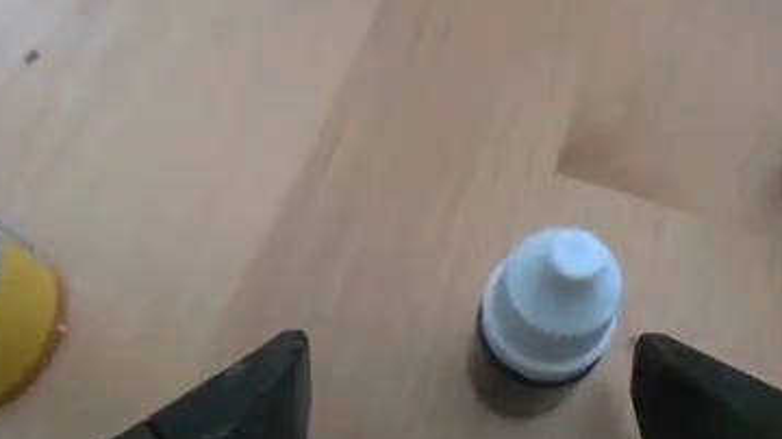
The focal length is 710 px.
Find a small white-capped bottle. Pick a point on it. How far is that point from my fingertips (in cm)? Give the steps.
Where the fingertips would meet: at (470, 387), depth ≈ 10.9 cm
Small white-capped bottle: at (548, 320), depth ≈ 8.3 cm
Forward = object depth - fingertip depth = 8.3 - 10.9 = -2.6 cm
Right of the fingertips ≈ 0.7 cm
Down from the fingertips ≈ -1.2 cm
Straight-line distance = √(forward² + right² + down²) = √((-2.6)² + 0.7² + (-1.2)²) = 2.9 cm
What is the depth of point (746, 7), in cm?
15.2
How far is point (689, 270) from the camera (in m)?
0.128
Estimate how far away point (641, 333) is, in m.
0.112
